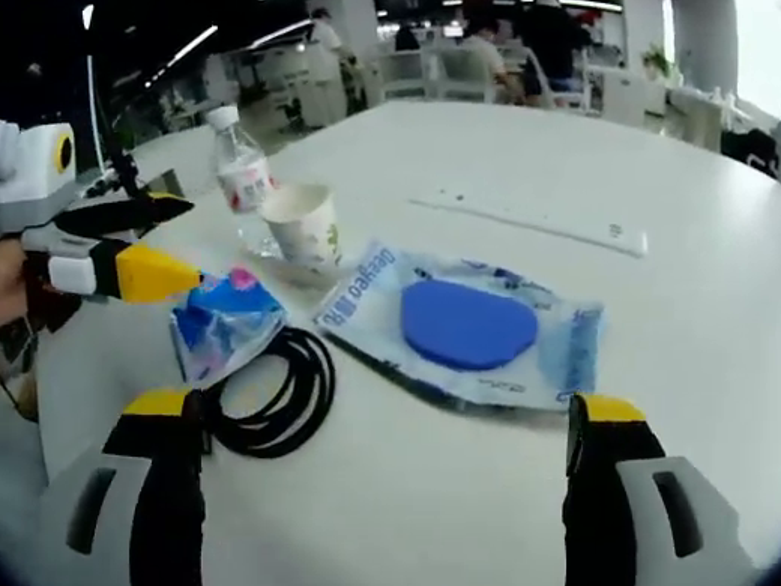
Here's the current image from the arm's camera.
the paper cup breadth:
5.5 cm
camera-to-paper cup distance:
27.4 cm
